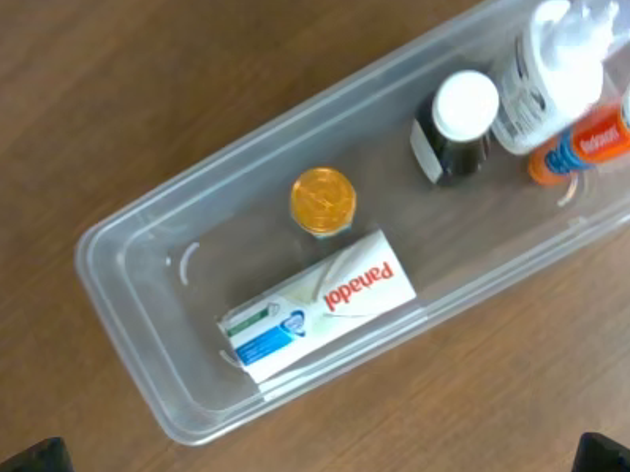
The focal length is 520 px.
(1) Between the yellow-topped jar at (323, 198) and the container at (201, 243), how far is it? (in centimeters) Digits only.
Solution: 10.9
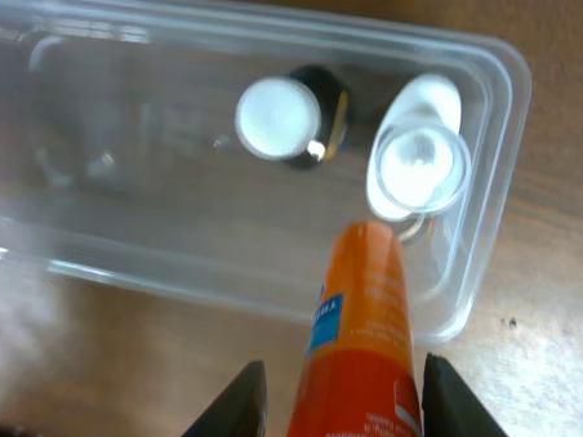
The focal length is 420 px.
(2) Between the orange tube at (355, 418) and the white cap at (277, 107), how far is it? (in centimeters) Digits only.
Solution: 11.9
